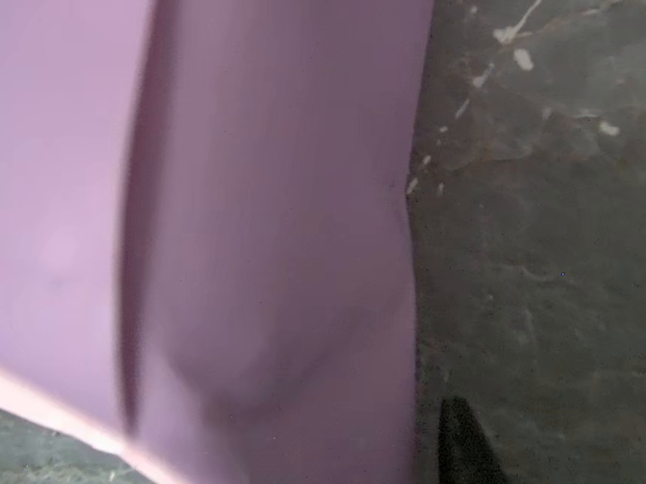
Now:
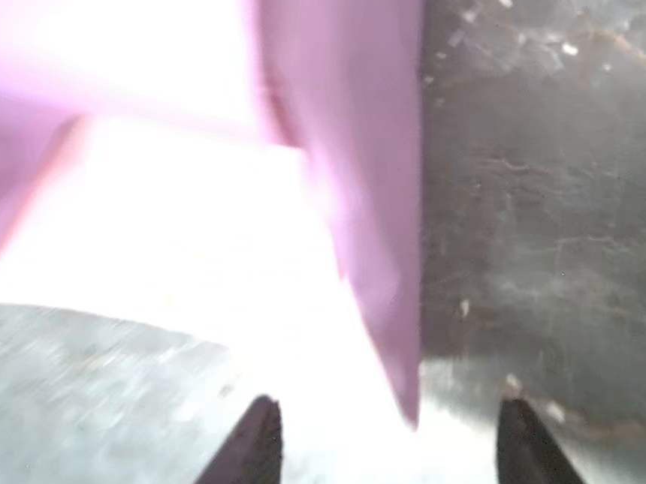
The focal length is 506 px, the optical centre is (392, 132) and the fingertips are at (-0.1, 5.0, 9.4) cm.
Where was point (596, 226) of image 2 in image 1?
[642, 359]
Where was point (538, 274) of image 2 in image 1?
[567, 413]
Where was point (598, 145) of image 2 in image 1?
[644, 255]
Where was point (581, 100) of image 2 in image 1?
[622, 197]
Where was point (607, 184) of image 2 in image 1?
out of view
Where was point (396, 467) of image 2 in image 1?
out of view
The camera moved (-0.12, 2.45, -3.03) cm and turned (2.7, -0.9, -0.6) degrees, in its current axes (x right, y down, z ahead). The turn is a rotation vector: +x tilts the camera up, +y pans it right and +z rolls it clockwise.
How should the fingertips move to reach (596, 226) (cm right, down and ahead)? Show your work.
Same point in image 1: (642, 359)
Lens distortion: small
With the camera's turn undone = (642, 359) rotated by (-2.7, 0.9, 0.6) degrees = (655, 393)
Parallax in y = 393 - 226 = 167 px
Pixels from centre = 393 - 132 = 261 px
Depth = (focal length * move down - pixels from centre * move ahead) / parallax = (506 * 2.45 - 261 * (-3.03)) / 167 = (1239.7 - (-790.83)) / 167 = 2030.53 / 167 = 12.2 cm
Right of the camera ~ 5.0 cm
Down from the camera ~ 2.1 cm
Offset = (right, down, depth) - fingertips = (5.0, 2.1, 12.2) - (-0.1, 5.0, 9.4) = (5.1, -2.9, 2.8) cm
Between the fingers? no
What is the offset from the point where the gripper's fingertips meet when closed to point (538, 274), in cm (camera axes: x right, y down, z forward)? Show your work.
Same point in image 1: (567, 413)
Lens distortion: small
With the camera's turn undone = (567, 413) rotated by (-2.7, 0.9, 0.6) degrees = (578, 449)
Parallax in y = 449 - 274 = 175 px
Pixels from centre = 449 - 132 = 317 px
Depth = (focal length * move down - pixels from centre * move ahead) / parallax = (506 * 2.45 - 317 * (-3.03)) / 175 = (1239.7 - (-960.51)) / 175 = 2200.21 / 175 = 12.6 cm
Right of the camera ~ 3.7 cm
Down from the camera ~ 3.3 cm
Offset = (right, down, depth) - fingertips = (3.7, 3.3, 12.6) - (-0.1, 5.0, 9.4) = (3.8, -1.7, 3.2) cm
Between the fingers? no
